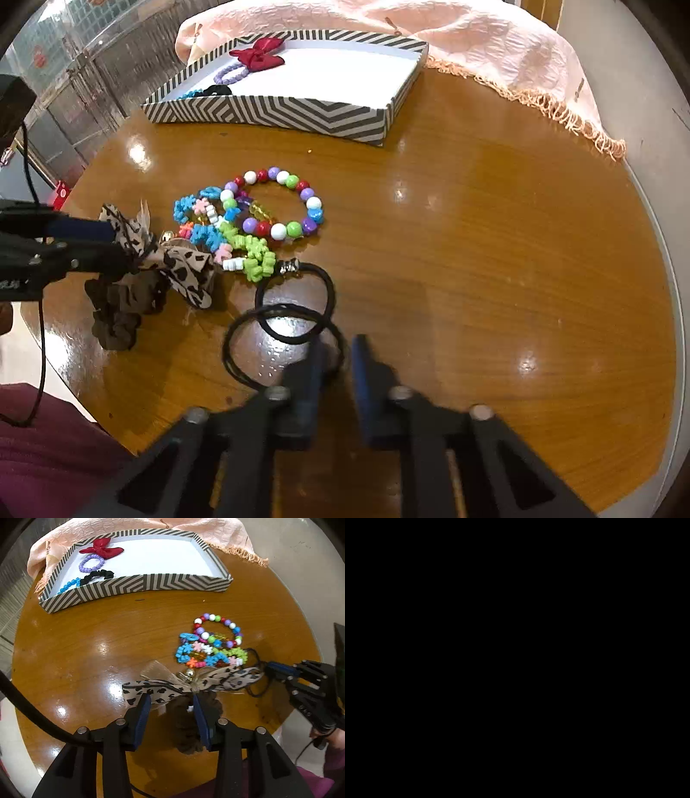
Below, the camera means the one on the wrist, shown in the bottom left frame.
- What distance separates the brown scrunchie at (190, 729) from the camera?
- About 122 millimeters.
- Looking at this photo, what's the depth of the chevron-striped shallow box at (138, 582)?
- About 157 millimeters.
- What's the camera's distance to the glossy round wooden table at (86, 638)?
- About 148 millimeters.
- Of the surface at (194, 761) and the surface at (237, 718), which is a longer way from the camera?
- The surface at (237, 718).
- Estimate the true distance between the chevron-striped shallow box at (138, 582) and the brown scrunchie at (190, 729).
- About 195 millimeters.
- quick q: the surface at (90, 610) under 93 millimeters from the cam?
- No.
- Pick the nearer of the surface at (192, 678) and the surface at (255, 663).
- The surface at (192, 678).
